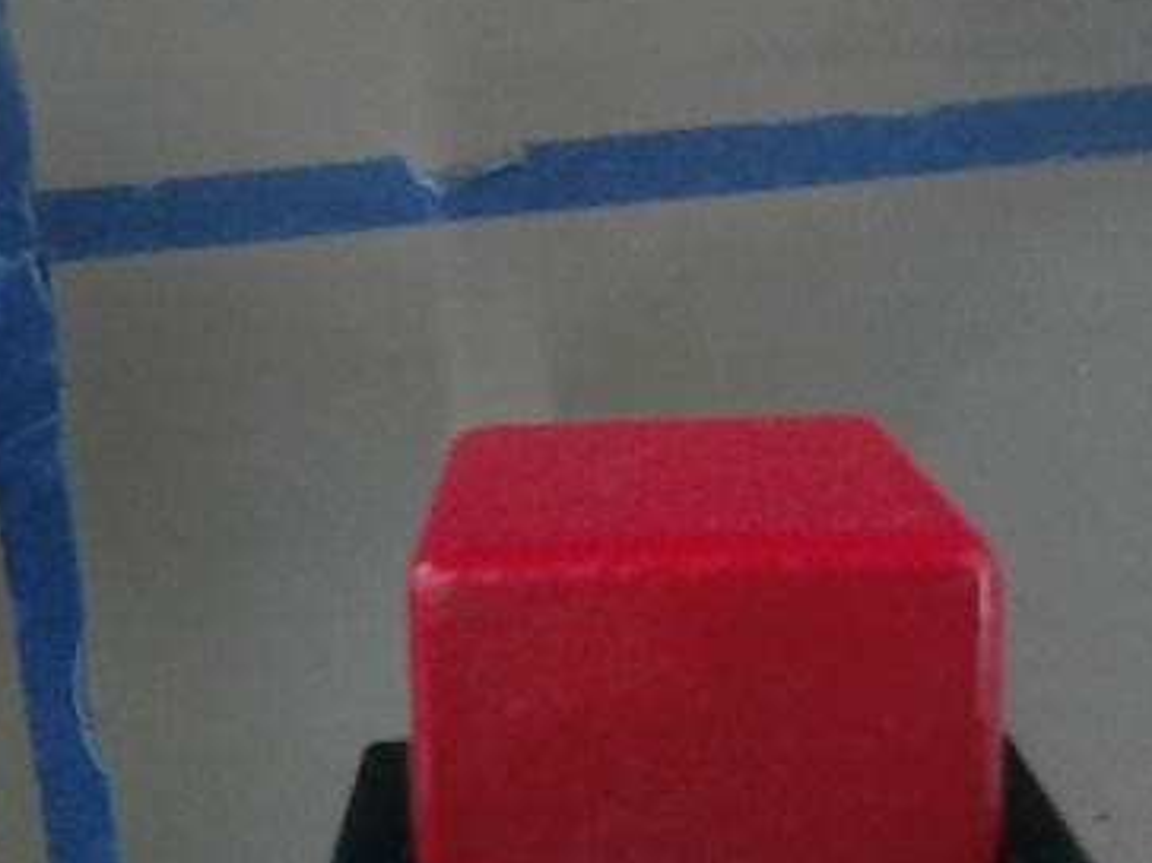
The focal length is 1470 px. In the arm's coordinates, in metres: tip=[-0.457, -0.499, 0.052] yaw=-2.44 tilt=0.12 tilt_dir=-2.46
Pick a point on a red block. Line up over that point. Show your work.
Red block: pixel (706, 728)
Going straight down, the gripper lands at: (681, 815)
Error right in the image ≈ -0.003 m
Error up in the image ≈ 0.023 m
Image right, in the arm's axes = (cos(yaw), sin(yaw)) = (cos(-2.44), sin(-2.44)) = (-0.764, -0.645)
Image up, in the arm's axes = (-sin(yaw), cos(yaw)) = (0.645, -0.764)
Move = error right × image right + error up × image up = -0.003 × (-0.764, -0.645) + 0.023 × (0.645, -0.764) = (0.017, -0.016) m
Target = tip + move = (-0.457, -0.499) + (0.017, -0.016) = (-0.440, -0.515) m
Distance to move = √(0.017² + (-0.016)²) = 0.023 m
Lined up before moving (within 0.02 m)? 0.023 ≥ 0.02, so no
